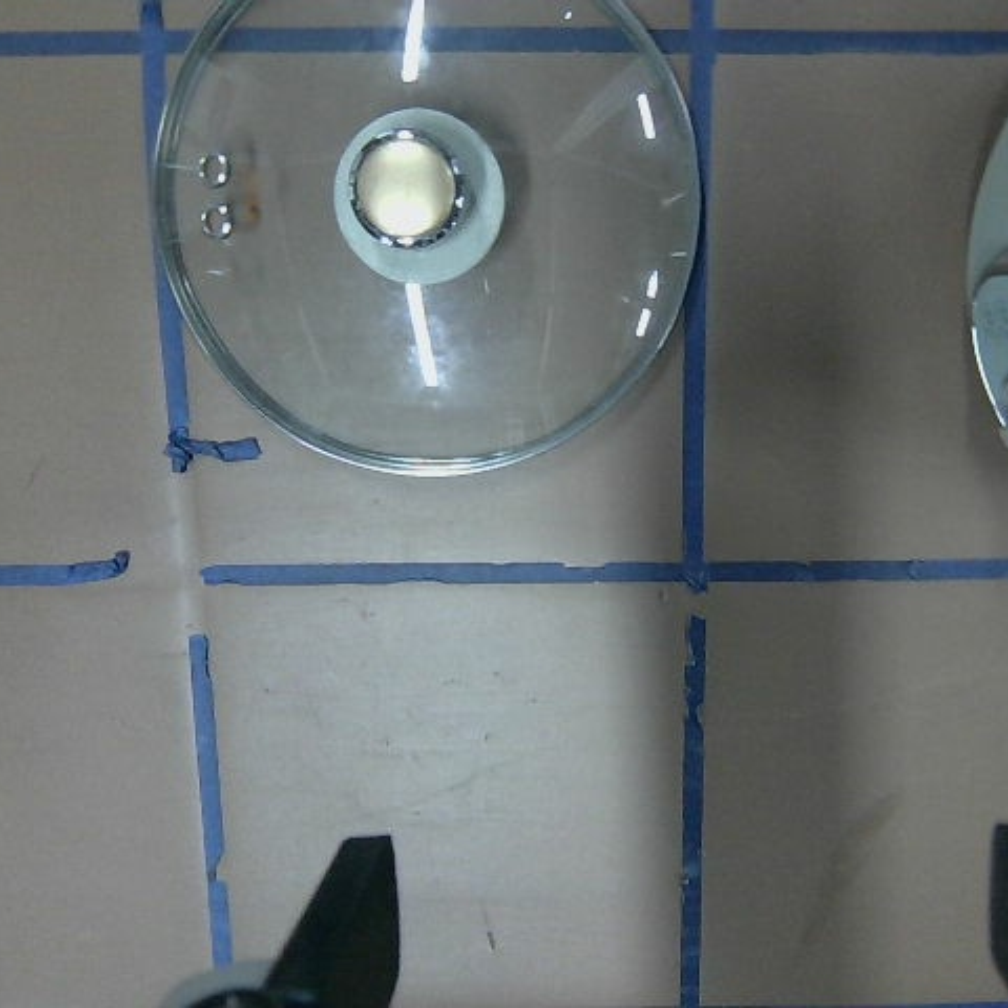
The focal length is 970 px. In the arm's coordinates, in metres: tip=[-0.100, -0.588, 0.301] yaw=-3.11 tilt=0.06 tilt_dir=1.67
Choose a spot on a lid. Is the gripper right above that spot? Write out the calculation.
Lid: pixel (542, 318)
Going straight down, the gripper lands at: (634, 522)
Offset right in the picture ~ -0.040 m
Offset up in the picture ~ 0.096 m
Picture right, in the arm's axes = (cos(yaw), sin(yaw)) = (cos(-3.11), sin(-3.11)) = (-1.000, -0.032)
Picture up, in the arm's axes = (-sin(yaw), cos(yaw)) = (0.032, -1.000)
Move = offset right * picture right + offset up * picture up = -0.040 * (-1.000, -0.032) + 0.096 * (0.032, -1.000) = (0.043, -0.095) m
Target = tip + move = (-0.100, -0.588) + (0.043, -0.095) = (-0.057, -0.683) m
Distance to move = sqrt(0.043**2 + (-0.095)**2) = 0.104 m
Lined up (within 0.02 m)? 0.104 >= 0.02, so no
